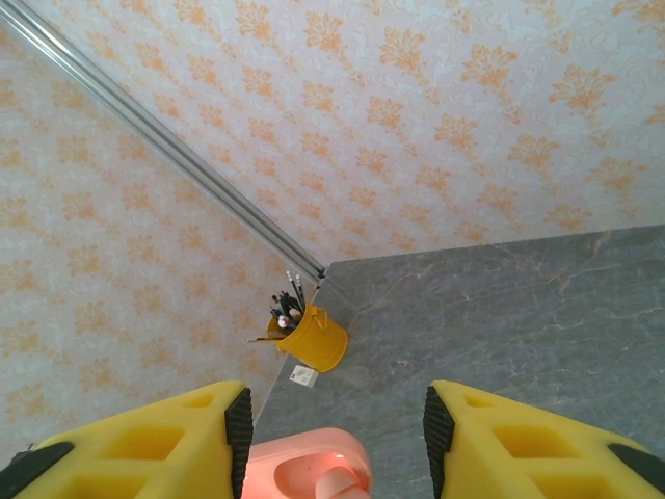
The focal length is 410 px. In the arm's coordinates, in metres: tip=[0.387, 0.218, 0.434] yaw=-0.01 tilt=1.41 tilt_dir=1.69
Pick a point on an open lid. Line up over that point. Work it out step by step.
Open lid: pixel (307, 468)
Going straight down, the gripper lands: below the image
Error right in the image ≈ -0.047 m
Error up in the image ≈ 0.011 m
Image right, in the arm's axes = (cos(yaw), sin(yaw)) = (cos(-0.01), sin(-0.01)) = (1.000, -0.010)
Image up, in the arm's axes = (-sin(yaw), cos(yaw)) = (0.010, 1.000)
Move = error right · image right + error up · image up = -0.047 · (1.000, -0.010) + 0.011 · (0.010, 1.000) = (-0.047, 0.011) m
New position = tip + move = (0.387, 0.218) + (-0.047, 0.011) = (0.340, 0.229) m
Length of the move = √((-0.047)² + 0.011²) = 0.048 m
Lined up before the move (within 0.02 m)? 0.048 ≥ 0.02, so no
